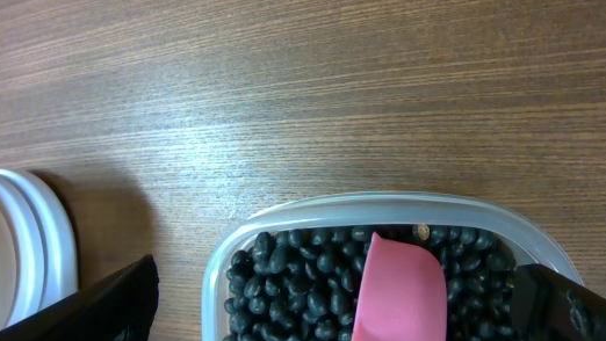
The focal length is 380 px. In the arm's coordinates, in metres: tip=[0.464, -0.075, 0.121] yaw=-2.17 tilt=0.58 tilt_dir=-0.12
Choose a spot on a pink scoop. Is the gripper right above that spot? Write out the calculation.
Pink scoop: at (403, 300)
Going straight down, the gripper lands at: (390, 236)
Error right in the image ≈ 0.008 m
Error up in the image ≈ -0.021 m
Image right, in the arm's axes = (cos(yaw), sin(yaw)) = (cos(-2.17), sin(-2.17)) = (-0.564, -0.826)
Image up, in the arm's axes = (-sin(yaw), cos(yaw)) = (0.826, -0.564)
Move = error right × image right + error up × image up = 0.008 × (-0.564, -0.826) + (-0.021) × (0.826, -0.564) = (-0.022, 0.005) m
Goal = tip + move = (0.464, -0.075) + (-0.022, 0.005) = (0.442, -0.070) m
Distance to move = √((-0.022)² + 0.005²) = 0.023 m
Lined up (within 0.02 m)? 0.023 ≥ 0.02, so no
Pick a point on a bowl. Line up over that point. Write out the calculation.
Bowl: at (372, 208)
Going straight down, the gripper lands at: (390, 236)
Error right in the image ≈ -0.005 m
Error up in the image ≈ 0.013 m
Image right, in the arm's axes = (cos(yaw), sin(yaw)) = (cos(-2.17), sin(-2.17)) = (-0.564, -0.826)
Image up, in the arm's axes = (-sin(yaw), cos(yaw)) = (0.826, -0.564)
Move = error right × image right + error up × image up = -0.005 × (-0.564, -0.826) + 0.013 × (0.826, -0.564) = (0.014, -0.003) m
Goal = tip + move = (0.464, -0.075) + (0.014, -0.003) = (0.478, -0.078) m
Distance to move = √(0.014² + (-0.003)²) = 0.014 m
Lined up before the move (within 0.02 m)? 0.014 < 0.02, so yes
